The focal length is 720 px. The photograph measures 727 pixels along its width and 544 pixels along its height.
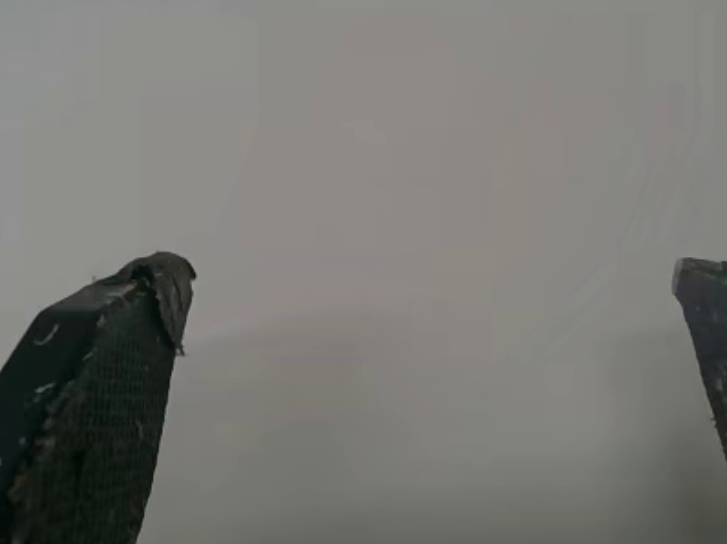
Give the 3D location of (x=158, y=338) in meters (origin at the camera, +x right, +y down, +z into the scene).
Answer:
(-0.026, 0.008, 0.092)

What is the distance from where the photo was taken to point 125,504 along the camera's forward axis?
7.9 centimetres

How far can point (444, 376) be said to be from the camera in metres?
0.121

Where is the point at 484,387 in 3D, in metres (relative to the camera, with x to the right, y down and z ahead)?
(0.020, 0.019, 0.120)

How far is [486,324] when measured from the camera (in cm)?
12.9

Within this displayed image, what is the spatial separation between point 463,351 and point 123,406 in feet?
0.206

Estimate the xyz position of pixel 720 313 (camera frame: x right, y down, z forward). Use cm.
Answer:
(4.4, 0.5, 8.8)

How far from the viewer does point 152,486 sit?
95mm

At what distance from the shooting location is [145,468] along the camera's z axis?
0.086m

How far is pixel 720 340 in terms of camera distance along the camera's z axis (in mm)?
88

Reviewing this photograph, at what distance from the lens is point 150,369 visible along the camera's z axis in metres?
0.089

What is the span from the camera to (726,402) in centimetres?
8.7

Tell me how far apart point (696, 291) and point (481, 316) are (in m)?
0.042

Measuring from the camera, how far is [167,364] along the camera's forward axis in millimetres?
95
